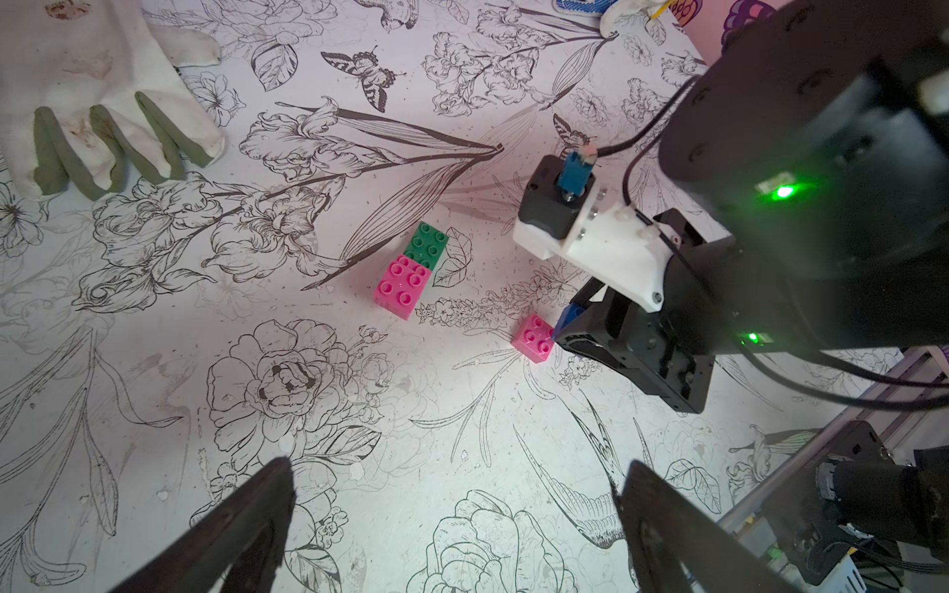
### Follow the gripper's pointing line: does it get within 0.05 meters of the green brick at pixel column 429, row 246? True or false?
true

### How far in the gripper's pointing direction does the green brick at pixel column 429, row 246 lie beyond the fingertips?
Approx. 0.234 meters.

### Distance from the jaw tips to the stacked pink brick at pixel column 403, row 282 along the approach axis?
0.167 meters from the fingertips.

### Is the gripper currently to the right of the loose pink brick at pixel column 534, row 338, so that it must move left? True or false?
false

### Is the soiled white glove on the gripper's right or left side?
Left, no doubt.

### Quick one: depth of the loose pink brick at pixel column 534, row 338?
The loose pink brick at pixel column 534, row 338 sits about 0.307 meters away.

### Whether the stacked pink brick at pixel column 403, row 282 is to the gripper's right. True or false?
false

